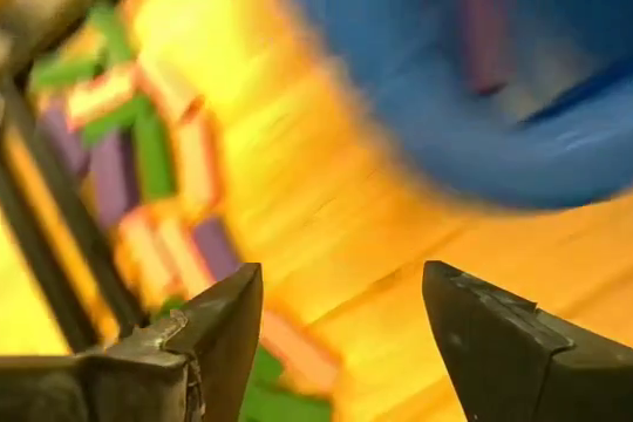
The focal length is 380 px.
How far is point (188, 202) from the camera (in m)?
0.337
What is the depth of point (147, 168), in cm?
33.9
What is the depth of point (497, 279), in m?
0.285
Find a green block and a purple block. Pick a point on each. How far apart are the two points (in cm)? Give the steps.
Green block: at (150, 130), depth: about 33.9 cm
Purple block: at (111, 162), depth: about 34.3 cm
Offset across the image: about 4.6 cm
Depth offset = 34.3 - 33.9 = 0.4 cm
Total distance = sqrt(offset across the image^2 + depth offset^2) = sqrt(4.6^2 + 0.4^2) = 4.6 cm
